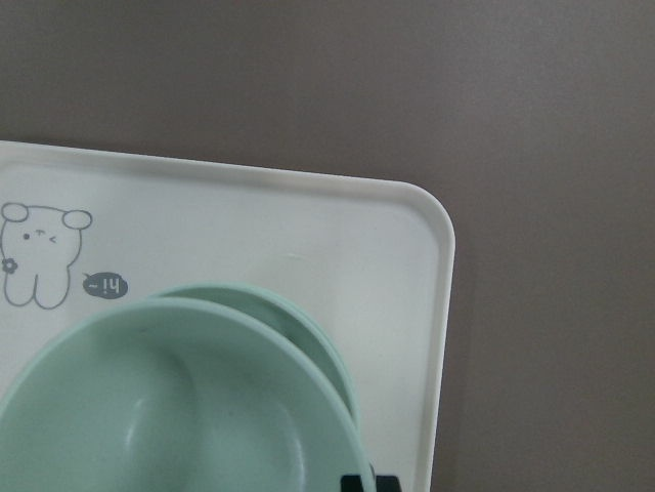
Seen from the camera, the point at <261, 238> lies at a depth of 28.0 centimeters.
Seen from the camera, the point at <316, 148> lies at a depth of 28.2 centimeters.
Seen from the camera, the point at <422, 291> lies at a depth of 27.1 centimeters.
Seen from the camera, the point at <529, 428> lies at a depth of 26.4 centimeters.
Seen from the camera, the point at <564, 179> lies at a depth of 27.0 centimeters.
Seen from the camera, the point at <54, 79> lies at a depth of 29.7 centimeters.
